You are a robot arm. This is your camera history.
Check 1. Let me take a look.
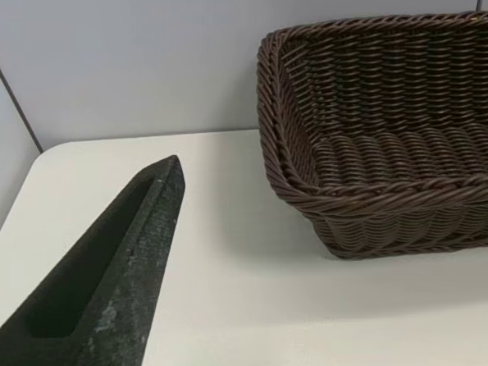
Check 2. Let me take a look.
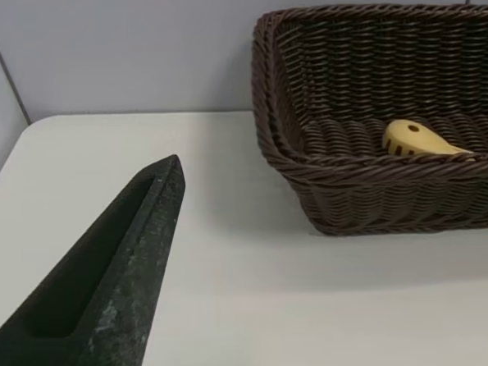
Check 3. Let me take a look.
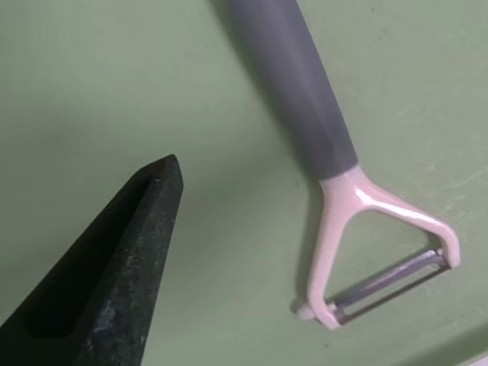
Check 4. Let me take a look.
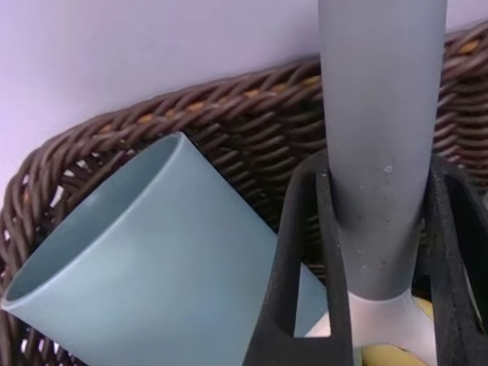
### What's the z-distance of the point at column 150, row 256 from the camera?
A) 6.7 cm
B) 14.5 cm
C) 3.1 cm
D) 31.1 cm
B

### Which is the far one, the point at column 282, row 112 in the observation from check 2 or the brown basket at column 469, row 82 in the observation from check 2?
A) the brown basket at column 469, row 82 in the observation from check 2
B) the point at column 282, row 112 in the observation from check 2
A

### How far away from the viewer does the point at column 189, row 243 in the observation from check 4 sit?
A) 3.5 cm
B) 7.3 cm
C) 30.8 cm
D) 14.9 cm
D

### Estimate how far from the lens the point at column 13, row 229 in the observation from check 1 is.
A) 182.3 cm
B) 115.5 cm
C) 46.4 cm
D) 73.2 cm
C

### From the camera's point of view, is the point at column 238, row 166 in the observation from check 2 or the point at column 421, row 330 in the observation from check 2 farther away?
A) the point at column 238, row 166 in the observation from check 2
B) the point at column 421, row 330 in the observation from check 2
A

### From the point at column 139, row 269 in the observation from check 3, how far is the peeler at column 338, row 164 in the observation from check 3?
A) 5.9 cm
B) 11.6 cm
B

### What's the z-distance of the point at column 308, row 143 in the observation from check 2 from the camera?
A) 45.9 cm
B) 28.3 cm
A

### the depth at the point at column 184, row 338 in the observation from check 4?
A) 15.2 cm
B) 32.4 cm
A

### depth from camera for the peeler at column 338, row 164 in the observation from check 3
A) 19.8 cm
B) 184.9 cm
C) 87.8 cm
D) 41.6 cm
A

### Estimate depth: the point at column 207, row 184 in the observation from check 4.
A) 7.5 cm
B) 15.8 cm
B

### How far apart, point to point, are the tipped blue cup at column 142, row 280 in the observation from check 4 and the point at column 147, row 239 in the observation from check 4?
1.1 cm

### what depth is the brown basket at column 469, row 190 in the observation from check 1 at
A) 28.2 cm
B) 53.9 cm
A

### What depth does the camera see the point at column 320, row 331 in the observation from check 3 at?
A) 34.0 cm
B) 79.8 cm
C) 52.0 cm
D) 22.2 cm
D

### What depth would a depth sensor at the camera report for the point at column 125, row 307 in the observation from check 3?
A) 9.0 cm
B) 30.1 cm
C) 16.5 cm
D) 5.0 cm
A

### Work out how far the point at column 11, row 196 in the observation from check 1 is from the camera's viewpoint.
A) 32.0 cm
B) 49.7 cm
B

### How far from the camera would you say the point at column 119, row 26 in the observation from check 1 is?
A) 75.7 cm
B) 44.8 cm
B

